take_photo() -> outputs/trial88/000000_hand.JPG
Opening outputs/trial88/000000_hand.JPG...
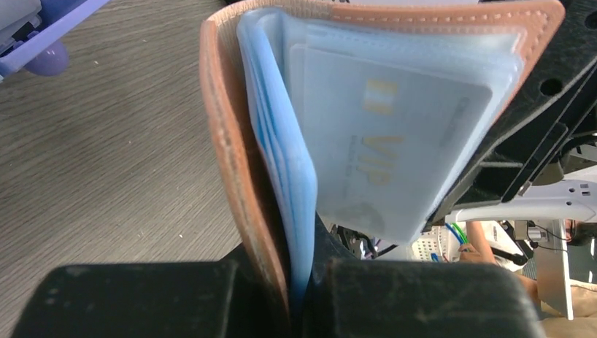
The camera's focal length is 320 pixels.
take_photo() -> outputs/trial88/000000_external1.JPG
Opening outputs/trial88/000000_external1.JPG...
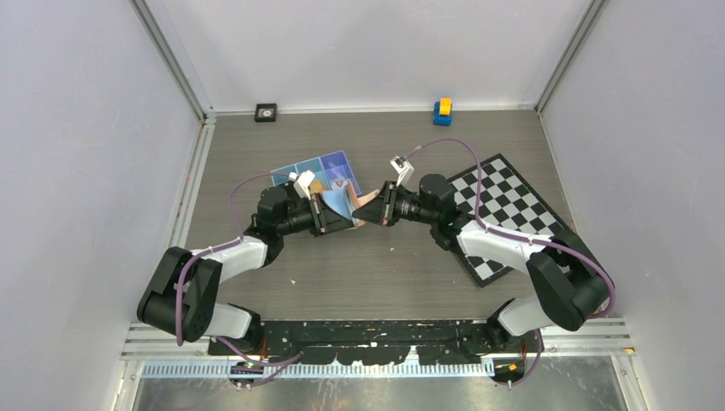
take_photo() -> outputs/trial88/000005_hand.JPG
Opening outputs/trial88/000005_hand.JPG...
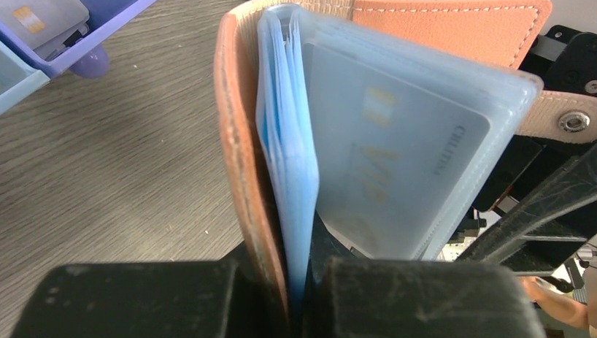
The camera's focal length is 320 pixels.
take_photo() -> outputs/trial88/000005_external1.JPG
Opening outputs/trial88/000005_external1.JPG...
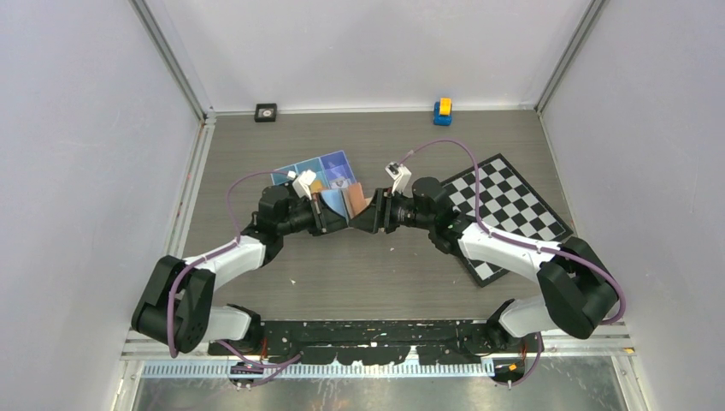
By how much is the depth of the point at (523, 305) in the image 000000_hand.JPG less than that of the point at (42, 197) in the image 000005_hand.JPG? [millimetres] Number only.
135
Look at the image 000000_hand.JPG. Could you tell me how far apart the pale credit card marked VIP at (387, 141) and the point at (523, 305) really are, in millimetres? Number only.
69
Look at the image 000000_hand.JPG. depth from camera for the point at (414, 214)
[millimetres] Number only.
115
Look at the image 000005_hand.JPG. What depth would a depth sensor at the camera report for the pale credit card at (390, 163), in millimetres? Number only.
96
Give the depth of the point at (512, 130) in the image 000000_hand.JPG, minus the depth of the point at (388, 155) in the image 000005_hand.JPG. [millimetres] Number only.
40
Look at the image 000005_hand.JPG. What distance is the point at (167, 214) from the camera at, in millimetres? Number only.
223
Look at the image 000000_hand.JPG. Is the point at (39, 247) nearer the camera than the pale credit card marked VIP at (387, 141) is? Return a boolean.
false
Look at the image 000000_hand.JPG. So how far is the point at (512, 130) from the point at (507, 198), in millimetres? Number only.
56
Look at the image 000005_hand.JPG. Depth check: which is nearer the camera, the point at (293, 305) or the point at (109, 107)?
point at (293, 305)
